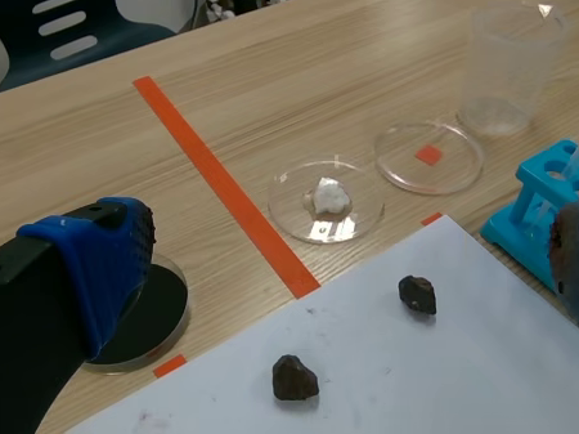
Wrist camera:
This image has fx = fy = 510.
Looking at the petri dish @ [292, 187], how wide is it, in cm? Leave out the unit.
8.9
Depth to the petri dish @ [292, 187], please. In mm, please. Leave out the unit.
416
